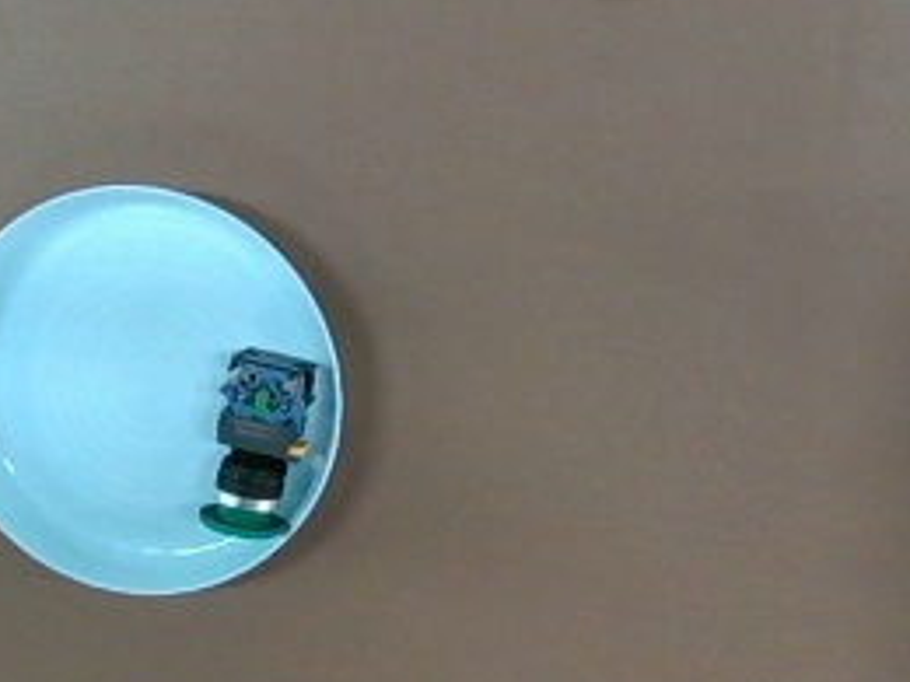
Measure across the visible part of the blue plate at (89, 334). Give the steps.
Physical size ≈ 18.0 cm
Edges: (140, 190), (140, 592)
Apparent size = 592 - 190 = 402 px
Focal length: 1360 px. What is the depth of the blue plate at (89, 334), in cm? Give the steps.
Depth = focal length * physical size / apparent size = 1360 * 18.0 / 402 = 60.9 cm
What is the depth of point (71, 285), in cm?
59.8
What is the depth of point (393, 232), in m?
0.586
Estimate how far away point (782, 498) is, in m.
0.589
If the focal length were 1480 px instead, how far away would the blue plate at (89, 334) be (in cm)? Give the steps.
Depth = focal length * physical size / apparent size = 1480 * 18.0 / 402 = 66.3 cm
